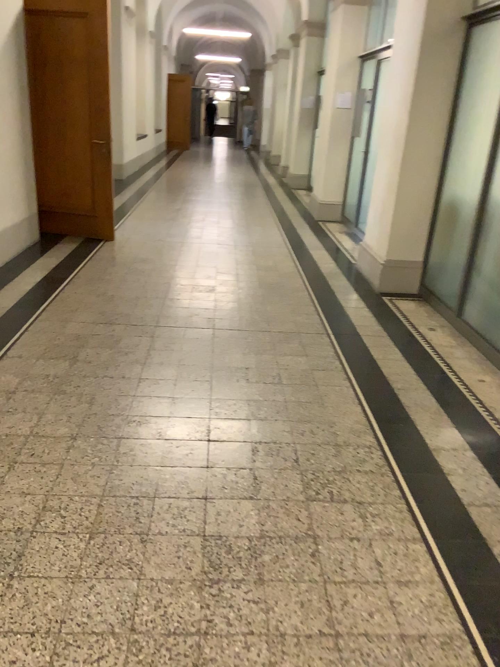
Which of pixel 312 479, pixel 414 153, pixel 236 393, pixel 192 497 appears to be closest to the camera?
pixel 192 497

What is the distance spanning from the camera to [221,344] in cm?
359

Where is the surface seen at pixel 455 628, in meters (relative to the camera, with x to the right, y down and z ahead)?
(0.63, 0.90, 1.69)

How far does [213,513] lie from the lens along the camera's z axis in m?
2.10

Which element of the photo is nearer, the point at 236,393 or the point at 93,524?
the point at 93,524

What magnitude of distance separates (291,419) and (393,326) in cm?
167

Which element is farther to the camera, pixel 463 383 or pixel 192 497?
pixel 463 383

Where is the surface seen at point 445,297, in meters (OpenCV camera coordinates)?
(1.54, -0.27, 4.39)

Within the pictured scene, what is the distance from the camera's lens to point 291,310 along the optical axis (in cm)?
428

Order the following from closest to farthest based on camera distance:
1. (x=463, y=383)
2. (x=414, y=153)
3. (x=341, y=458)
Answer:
(x=341, y=458)
(x=463, y=383)
(x=414, y=153)

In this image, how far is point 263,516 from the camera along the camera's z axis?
2.11m

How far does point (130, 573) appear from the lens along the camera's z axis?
1804 millimetres

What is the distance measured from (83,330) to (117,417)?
44.4 inches

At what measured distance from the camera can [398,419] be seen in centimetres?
284

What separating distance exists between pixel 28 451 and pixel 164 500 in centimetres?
68

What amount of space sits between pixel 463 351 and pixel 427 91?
216cm

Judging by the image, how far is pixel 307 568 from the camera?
73.8 inches

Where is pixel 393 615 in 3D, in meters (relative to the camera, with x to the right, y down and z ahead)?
(0.44, 0.88, 1.73)

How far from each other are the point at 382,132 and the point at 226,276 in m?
1.89

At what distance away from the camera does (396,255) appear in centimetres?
486

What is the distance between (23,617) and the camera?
64.3 inches

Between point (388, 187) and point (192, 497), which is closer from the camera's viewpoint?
point (192, 497)

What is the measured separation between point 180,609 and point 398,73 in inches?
174
